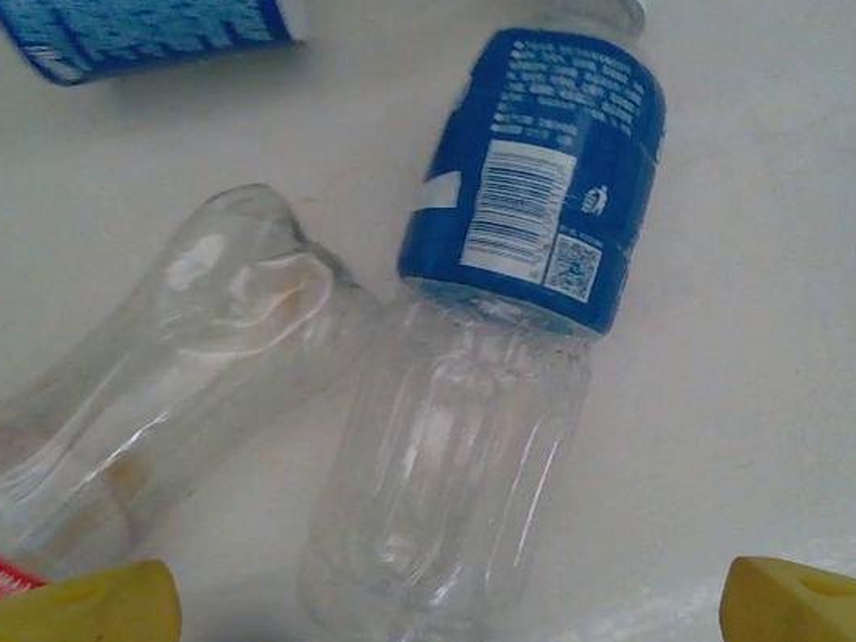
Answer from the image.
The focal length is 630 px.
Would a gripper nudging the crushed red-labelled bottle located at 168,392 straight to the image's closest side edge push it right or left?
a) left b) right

a) left

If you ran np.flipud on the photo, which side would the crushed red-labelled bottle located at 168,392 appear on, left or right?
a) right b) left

b) left

